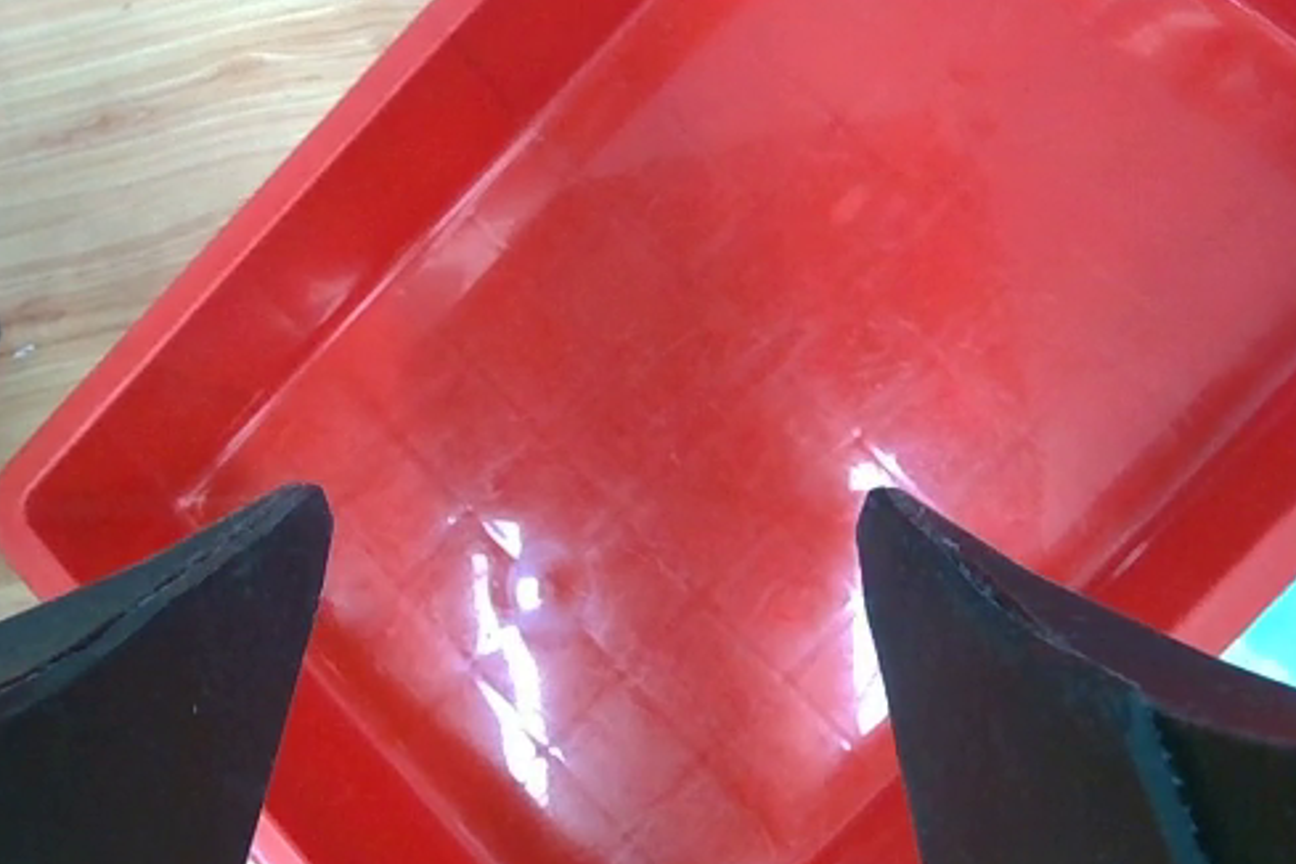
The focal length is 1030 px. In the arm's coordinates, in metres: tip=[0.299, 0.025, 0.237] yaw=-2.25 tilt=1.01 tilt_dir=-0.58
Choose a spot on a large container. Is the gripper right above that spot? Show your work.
Large container: pixel (979, 131)
Spot straight below the gripper: (711, 517)
Error right in the picture ≈ 0.097 m
Error up in the picture ≈ 0.135 m
Picture right, in the arm's axes = (cos(yaw), sin(yaw)) = (cos(-2.25), sin(-2.25)) = (-0.628, -0.778)
Picture up, in the arm's axes = (-sin(yaw), cos(yaw)) = (0.778, -0.628)
Move = error right × picture right + error up × picture up = 0.097 × (-0.628, -0.778) + 0.135 × (0.778, -0.628) = (0.044, -0.160) m
New position = tip + move = (0.299, 0.025) + (0.044, -0.160) = (0.343, -0.135) m
Distance to move = √(0.044² + (-0.160)²) = 0.166 m
Lined up (within 0.02 m)? 0.166 ≥ 0.02, so no
